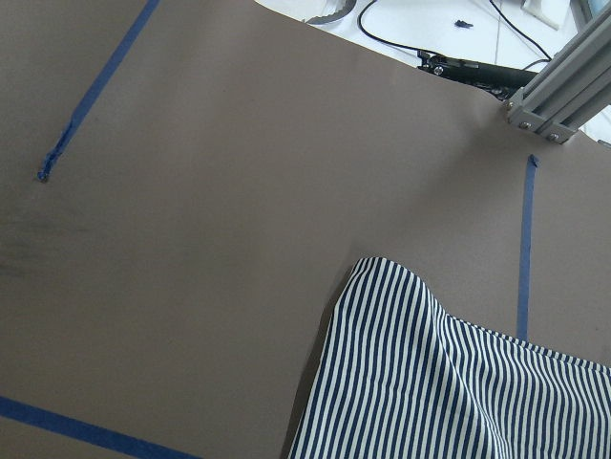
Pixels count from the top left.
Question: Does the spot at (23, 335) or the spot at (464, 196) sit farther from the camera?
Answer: the spot at (464, 196)

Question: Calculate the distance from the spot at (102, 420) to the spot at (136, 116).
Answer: roughly 231 mm

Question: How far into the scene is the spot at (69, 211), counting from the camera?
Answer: roughly 323 mm

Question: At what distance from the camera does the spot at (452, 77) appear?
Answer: roughly 549 mm

